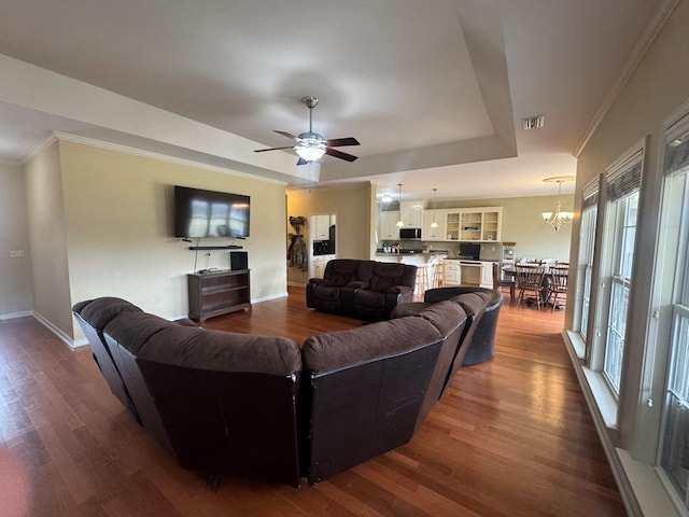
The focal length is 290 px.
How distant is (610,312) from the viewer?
8.50 feet

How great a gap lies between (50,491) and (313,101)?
12.1 ft

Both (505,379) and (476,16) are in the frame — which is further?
(505,379)

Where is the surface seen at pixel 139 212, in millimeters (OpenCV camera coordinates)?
(-2984, -666, 4227)

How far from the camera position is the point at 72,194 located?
11.8 feet

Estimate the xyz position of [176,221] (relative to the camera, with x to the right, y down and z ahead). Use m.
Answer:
(-2.59, -0.57, 4.47)

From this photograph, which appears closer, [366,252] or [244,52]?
[244,52]

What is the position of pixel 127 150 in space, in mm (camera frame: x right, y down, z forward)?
(-2995, -1494, 4012)

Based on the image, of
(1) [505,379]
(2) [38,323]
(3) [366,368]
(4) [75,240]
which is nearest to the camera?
(3) [366,368]

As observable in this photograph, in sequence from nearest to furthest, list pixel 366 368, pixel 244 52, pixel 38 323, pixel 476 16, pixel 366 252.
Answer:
pixel 366 368, pixel 476 16, pixel 244 52, pixel 38 323, pixel 366 252

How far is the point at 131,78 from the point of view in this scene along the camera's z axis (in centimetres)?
288

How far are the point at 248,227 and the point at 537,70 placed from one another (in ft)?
15.8

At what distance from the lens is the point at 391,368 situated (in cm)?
154

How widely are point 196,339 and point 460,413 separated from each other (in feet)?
6.88

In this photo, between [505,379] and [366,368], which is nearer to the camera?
[366,368]

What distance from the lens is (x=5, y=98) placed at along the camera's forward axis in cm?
258

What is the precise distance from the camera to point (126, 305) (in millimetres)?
1995

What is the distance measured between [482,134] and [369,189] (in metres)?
2.64

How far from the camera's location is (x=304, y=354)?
1.38 m

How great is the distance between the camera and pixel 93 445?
6.51ft

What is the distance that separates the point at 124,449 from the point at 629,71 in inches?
164

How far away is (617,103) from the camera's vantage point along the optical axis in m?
2.21

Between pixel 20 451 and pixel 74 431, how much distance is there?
264 mm
